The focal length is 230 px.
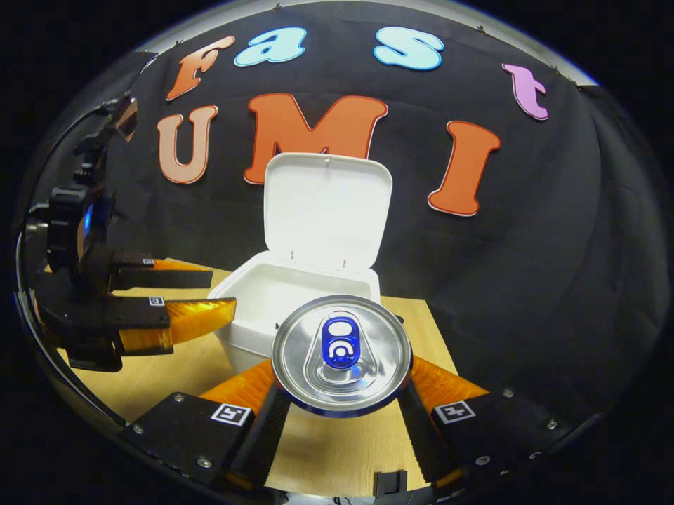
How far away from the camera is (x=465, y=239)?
0.54m

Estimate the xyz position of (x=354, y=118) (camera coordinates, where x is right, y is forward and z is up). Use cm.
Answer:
(3.9, 42.2, 34.4)

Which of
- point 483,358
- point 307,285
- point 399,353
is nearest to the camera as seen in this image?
point 399,353

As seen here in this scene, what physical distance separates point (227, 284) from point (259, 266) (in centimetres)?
8.1

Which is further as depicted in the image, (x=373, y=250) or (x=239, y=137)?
(x=239, y=137)

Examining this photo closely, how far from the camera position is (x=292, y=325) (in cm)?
10.7

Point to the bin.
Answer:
[253, 315]

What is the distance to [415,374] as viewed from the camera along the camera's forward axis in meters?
0.10

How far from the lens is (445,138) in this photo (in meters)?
0.42

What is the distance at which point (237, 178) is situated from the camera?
21.18 inches

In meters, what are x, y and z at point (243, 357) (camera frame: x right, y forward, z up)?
(-0.104, 0.211, -0.132)

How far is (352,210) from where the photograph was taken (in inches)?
12.17

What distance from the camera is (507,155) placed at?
402 mm

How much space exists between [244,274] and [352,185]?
203mm

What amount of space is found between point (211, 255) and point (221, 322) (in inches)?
24.18

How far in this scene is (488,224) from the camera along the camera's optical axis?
19.99 inches

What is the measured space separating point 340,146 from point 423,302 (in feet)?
1.96

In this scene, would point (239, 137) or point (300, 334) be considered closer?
point (300, 334)
